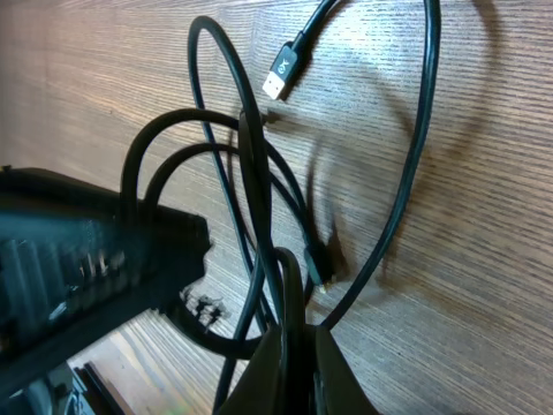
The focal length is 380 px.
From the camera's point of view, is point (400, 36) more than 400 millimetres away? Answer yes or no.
no
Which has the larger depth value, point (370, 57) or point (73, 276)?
point (370, 57)
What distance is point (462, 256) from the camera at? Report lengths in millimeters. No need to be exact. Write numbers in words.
one hundred sixty-two millimetres
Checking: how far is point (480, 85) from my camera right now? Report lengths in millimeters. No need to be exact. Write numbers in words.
one hundred forty-nine millimetres
